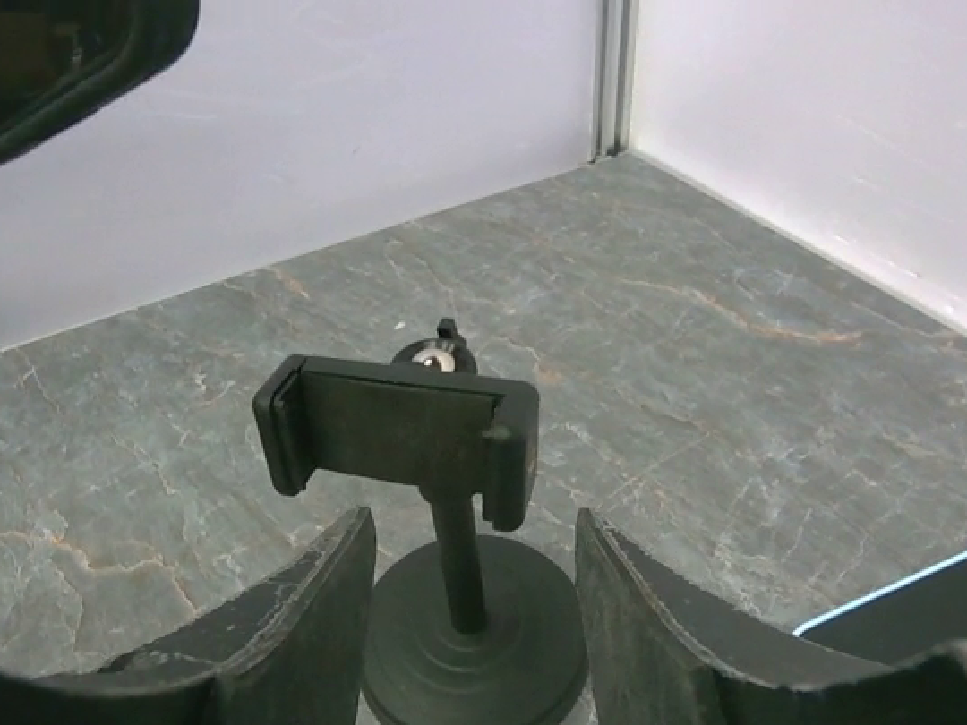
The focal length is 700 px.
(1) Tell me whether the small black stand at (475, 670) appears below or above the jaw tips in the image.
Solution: below
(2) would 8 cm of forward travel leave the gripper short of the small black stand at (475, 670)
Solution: no
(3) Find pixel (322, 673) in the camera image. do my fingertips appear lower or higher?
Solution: higher
